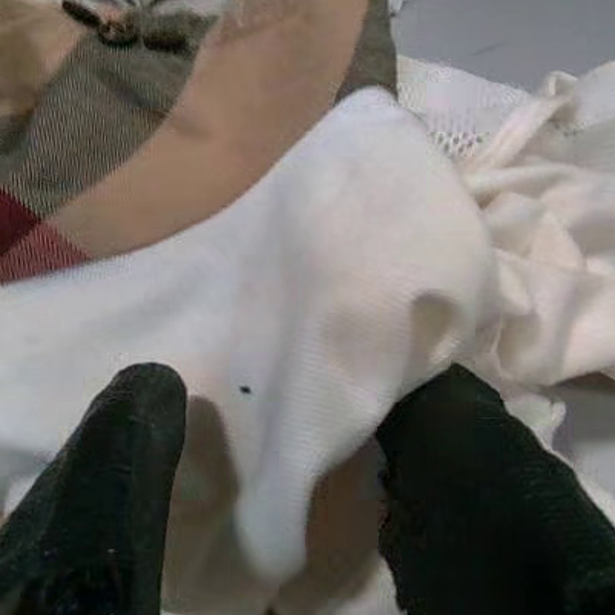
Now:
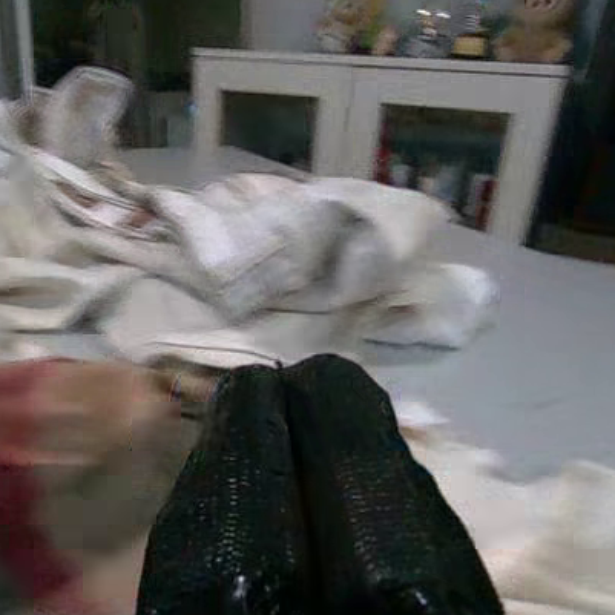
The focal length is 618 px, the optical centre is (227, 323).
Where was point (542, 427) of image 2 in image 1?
[499, 70]
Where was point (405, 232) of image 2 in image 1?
out of view
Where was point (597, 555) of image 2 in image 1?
[594, 142]
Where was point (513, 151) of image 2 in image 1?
out of view
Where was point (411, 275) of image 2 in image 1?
out of view
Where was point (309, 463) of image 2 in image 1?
on the gripper
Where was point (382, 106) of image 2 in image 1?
out of view
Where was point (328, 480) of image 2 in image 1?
on the gripper
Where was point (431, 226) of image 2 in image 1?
out of view
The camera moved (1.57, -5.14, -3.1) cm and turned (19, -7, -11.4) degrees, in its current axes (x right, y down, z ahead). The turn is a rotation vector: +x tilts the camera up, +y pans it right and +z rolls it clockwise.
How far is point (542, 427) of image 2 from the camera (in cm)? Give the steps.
In image 1: (499, 70)
Lens distortion: small
Without the rotation = (499, 70) rotated by (-19, 7, 11.4) degrees = (599, 343)
Shift in y = 343 − 427 = -84 px
Pixels from centre = 343 − 323 = 20 px
Depth = (focal length × move down − pixels from centre × move ahead) ÷ shift = (618 × (-5.14) − 20 × (-3.1)) ÷ (-84) = (-3176.52 − (-62)) ÷ (-84) = -3114.52 ÷ (-84) = 37.1 cm
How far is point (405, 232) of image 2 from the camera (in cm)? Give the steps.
In image 1: out of view, so can't triangulate
Depth by eye ≈ 39.6 cm
